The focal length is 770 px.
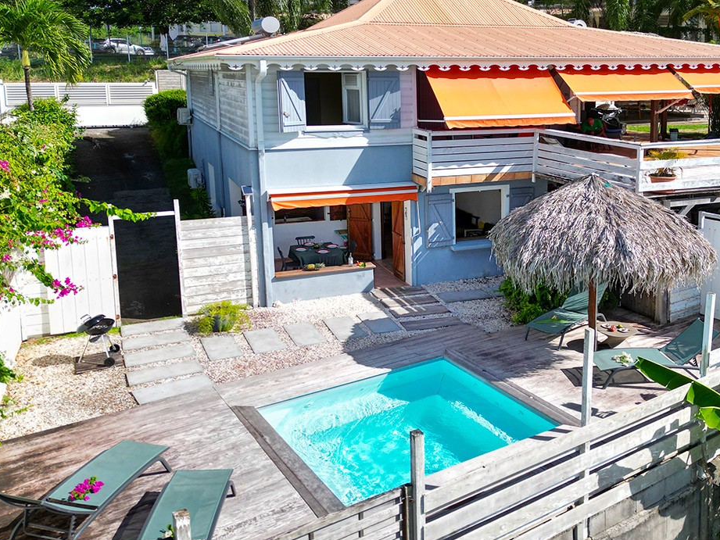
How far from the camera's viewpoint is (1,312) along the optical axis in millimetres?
14533

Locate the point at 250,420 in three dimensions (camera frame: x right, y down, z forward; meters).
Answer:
(-1.84, 2.53, 13.05)

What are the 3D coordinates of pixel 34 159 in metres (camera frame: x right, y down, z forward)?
(-6.42, -2.17, 15.74)

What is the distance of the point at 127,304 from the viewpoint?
1932cm

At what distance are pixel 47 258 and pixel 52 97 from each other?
29.1m

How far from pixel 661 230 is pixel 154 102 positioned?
3054cm

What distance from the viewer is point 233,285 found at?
61.0 ft

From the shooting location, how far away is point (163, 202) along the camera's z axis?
29.2 meters

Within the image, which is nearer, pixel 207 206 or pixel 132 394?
pixel 132 394

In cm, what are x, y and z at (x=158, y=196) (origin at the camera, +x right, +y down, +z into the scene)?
(-769, -280, 3007)

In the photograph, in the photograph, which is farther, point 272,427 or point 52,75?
point 52,75

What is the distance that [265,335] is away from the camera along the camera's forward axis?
675 inches

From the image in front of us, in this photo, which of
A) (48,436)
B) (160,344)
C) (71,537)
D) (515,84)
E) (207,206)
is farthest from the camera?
(207,206)

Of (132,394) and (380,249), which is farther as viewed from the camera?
(380,249)

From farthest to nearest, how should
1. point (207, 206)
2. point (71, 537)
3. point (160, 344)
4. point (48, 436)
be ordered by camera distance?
point (207, 206), point (160, 344), point (48, 436), point (71, 537)

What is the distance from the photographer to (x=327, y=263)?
20.2 metres

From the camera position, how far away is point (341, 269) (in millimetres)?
19812

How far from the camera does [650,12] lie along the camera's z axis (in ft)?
162

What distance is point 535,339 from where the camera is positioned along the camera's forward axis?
53.7 ft

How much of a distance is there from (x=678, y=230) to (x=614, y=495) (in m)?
6.83

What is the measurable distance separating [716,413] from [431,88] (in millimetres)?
12028

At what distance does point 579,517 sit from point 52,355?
1157cm

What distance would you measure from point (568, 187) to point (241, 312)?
812 centimetres
